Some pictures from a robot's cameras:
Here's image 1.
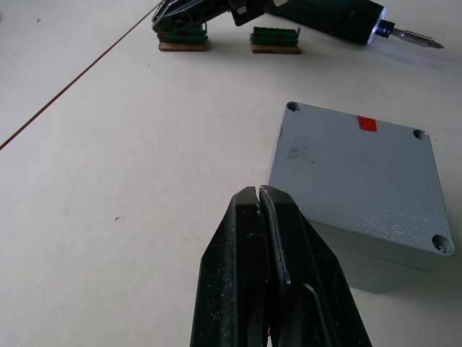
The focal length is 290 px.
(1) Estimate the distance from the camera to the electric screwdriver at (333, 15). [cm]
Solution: 29.3 centimetres.
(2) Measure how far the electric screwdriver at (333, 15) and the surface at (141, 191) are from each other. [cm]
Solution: 26.5 centimetres.
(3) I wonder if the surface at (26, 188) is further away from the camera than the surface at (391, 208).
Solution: Yes.
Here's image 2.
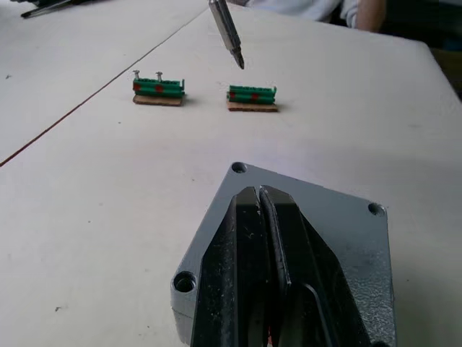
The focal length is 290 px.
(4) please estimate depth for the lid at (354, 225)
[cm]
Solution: 12.6 centimetres.
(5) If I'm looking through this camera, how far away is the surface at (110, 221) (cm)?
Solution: 17.8 centimetres.
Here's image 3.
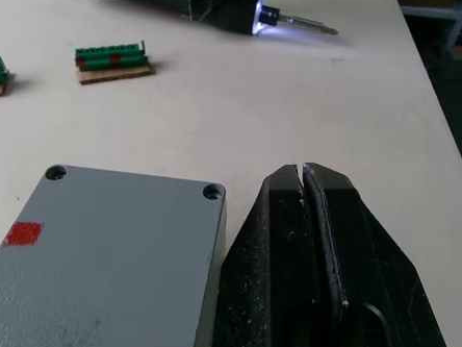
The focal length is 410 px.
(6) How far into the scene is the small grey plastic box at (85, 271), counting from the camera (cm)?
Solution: 13.7 centimetres.
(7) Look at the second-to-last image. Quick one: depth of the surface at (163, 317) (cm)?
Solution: 14.3 centimetres.
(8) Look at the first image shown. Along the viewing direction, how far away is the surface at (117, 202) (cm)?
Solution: 17.4 centimetres.
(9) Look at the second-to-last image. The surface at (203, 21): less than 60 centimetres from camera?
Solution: Yes.
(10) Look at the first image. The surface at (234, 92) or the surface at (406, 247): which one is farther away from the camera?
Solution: The surface at (234, 92).
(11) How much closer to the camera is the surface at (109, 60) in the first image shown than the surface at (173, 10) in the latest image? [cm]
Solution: 6.3 centimetres.
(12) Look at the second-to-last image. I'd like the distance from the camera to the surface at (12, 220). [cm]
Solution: 17.1 centimetres.
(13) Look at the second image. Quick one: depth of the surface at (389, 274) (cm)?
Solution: 11.1 centimetres.
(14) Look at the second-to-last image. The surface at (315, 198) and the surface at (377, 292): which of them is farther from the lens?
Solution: The surface at (315, 198).
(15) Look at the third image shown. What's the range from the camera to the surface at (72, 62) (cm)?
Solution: 30.5 centimetres.
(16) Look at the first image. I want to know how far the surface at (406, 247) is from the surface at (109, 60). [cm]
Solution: 26.9 centimetres.
